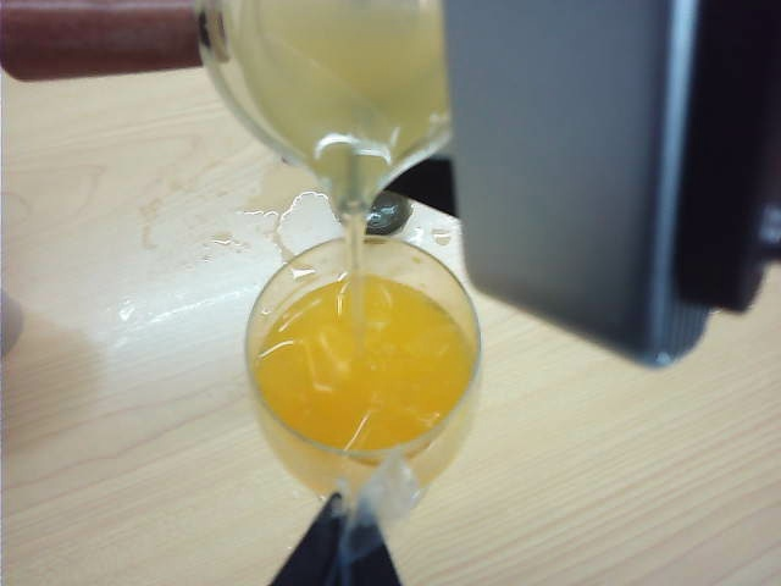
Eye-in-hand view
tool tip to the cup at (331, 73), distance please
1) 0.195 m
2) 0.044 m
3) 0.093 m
3
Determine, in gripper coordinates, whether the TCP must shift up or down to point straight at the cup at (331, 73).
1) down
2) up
2
